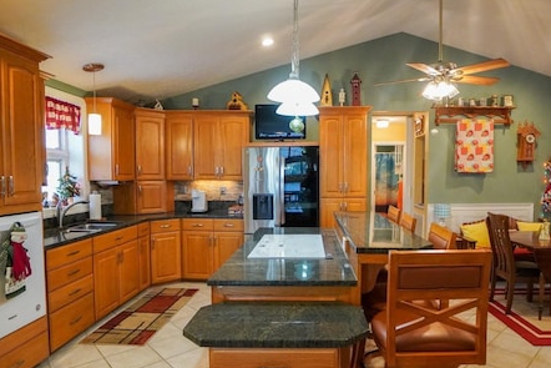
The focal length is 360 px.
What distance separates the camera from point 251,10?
10.3 feet

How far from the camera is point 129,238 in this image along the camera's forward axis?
3.86 metres

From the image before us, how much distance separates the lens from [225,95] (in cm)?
492

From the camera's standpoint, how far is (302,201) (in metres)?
4.25

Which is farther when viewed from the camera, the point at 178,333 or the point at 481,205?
the point at 481,205

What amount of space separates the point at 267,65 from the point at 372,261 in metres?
3.68

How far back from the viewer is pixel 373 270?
6.03 ft

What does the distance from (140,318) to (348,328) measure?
2751 millimetres

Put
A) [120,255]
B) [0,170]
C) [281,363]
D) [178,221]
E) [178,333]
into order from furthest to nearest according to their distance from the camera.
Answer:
[178,221]
[120,255]
[178,333]
[0,170]
[281,363]

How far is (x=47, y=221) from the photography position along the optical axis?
3.58 m

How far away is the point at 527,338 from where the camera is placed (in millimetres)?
2681

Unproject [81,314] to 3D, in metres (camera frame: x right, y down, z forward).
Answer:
(-1.56, 1.07, 3.06)

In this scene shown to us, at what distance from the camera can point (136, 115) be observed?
14.9ft

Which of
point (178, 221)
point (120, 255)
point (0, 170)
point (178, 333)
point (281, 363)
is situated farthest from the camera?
point (178, 221)

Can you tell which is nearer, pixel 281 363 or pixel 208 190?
pixel 281 363

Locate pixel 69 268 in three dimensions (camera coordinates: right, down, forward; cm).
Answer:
(-157, 66, 292)

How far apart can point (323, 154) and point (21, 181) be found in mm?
2879

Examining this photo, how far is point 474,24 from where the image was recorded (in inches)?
151

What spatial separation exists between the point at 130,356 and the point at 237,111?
9.64 ft

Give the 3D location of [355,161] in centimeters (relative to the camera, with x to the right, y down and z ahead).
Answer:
(99, -27, 429)

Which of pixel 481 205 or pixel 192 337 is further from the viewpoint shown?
pixel 481 205

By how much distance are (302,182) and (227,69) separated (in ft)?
5.45

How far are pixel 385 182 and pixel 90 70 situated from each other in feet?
17.6
